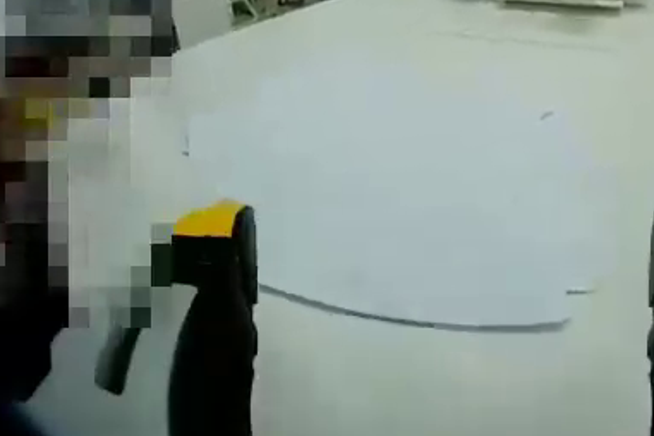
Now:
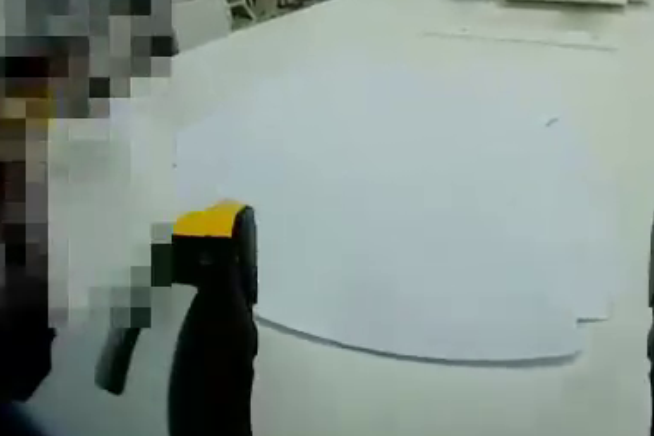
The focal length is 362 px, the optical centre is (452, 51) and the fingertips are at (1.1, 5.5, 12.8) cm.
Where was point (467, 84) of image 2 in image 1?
[468, 82]
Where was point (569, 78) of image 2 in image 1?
[565, 77]
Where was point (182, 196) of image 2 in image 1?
[184, 192]
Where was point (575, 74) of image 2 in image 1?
[572, 74]
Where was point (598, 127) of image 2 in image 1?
[591, 123]
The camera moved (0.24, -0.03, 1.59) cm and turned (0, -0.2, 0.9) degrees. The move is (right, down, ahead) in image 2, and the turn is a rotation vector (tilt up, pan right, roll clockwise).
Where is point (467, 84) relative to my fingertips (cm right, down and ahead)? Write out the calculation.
Same point in image 1: (468, 82)
Lens distortion: small
Without the rotation = (468, 82) rotated by (0, 0.2, -0.9) degrees = (470, 82)
Disparity in x = 470 - 467 = 3 px, too small to triangulate
Estimated depth ≈ 36.5 cm
Right of the camera = (x - centre x) × depth / focal length = (467 - 452) × 36.5 / 362 = 1.5 cm
Down from the camera = (y - centre y) × depth / focal length = (84 - 51) × 36.5 / 362 = 3.3 cm
Offset = (right, down, depth) - fingertips = (1.5, 3.3, 36.5) - (1.1, 5.5, 12.8) = (0.4, -2.2, 23.7) cm
Would closing now pinch that exact spot? no
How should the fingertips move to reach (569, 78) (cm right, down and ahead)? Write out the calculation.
Same point in image 1: (565, 77)
Lens distortion: small
Without the rotation = (565, 77) rotated by (0, 0.2, -0.9) degrees = (567, 75)
Disparity in y = 75 - 78 = -3 px, too small to triangulate
Estimated depth ≈ 36.0 cm
Right of the camera ≈ 12.0 cm
Down from the camera ≈ 2.7 cm
Offset = (right, down, depth) - fingertips = (12.0, 2.7, 36.0) - (1.1, 5.5, 12.8) = (10.9, -2.8, 23.2) cm
Would closing now pinch that exact spot? no
